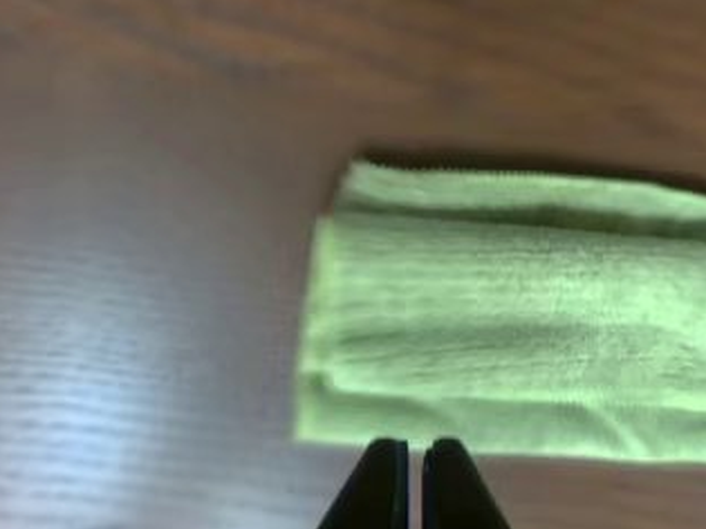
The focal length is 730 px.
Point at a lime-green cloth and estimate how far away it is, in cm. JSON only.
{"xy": [556, 314], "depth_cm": 30.3}
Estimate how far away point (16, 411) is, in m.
0.272
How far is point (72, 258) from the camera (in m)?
0.267
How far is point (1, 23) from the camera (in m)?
0.250
